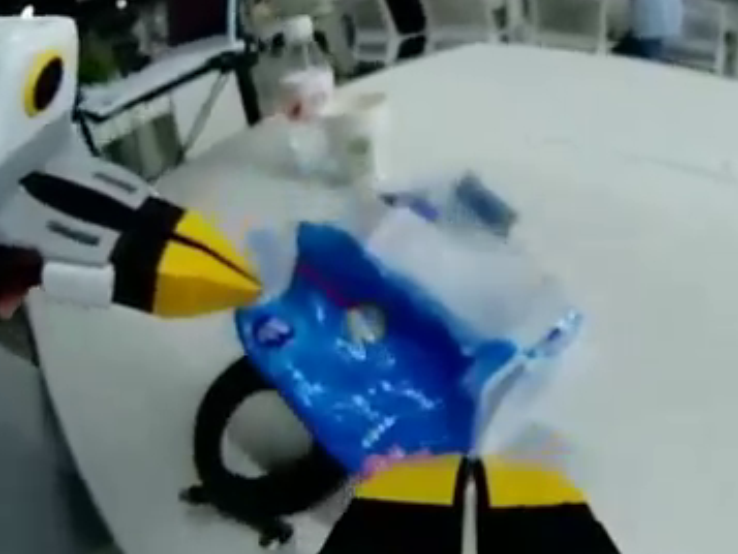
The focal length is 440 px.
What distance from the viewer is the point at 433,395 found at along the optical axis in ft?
0.525

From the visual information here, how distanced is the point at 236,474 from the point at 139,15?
18.850 ft

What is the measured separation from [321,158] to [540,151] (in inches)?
9.86

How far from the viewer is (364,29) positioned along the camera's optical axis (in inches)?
111.95

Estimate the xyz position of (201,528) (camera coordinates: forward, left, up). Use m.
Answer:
(0.194, 0.096, -0.130)

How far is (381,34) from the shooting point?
107.36 inches

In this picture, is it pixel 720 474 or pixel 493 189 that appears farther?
pixel 493 189

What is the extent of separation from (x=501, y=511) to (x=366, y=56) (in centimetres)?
335.9

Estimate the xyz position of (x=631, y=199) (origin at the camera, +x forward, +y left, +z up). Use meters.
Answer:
(0.343, -0.236, 0.071)

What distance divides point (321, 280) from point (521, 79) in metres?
0.685

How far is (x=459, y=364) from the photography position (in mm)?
158

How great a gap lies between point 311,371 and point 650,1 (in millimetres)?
2635

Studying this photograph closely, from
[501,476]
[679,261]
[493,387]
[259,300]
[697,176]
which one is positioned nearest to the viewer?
[501,476]

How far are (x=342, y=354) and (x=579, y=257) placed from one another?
209 mm

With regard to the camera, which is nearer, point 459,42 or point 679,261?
point 679,261

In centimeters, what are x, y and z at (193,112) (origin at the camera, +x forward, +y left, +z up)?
(181.6, 84.2, 73.2)

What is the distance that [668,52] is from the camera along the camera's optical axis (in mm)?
2058

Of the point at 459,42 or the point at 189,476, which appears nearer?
the point at 189,476

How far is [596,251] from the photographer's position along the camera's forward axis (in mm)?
299

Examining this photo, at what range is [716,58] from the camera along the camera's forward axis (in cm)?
189.7

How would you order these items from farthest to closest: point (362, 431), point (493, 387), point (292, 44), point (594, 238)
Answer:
1. point (292, 44)
2. point (594, 238)
3. point (362, 431)
4. point (493, 387)

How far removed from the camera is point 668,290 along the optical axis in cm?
25.0

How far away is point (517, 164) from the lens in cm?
43.1
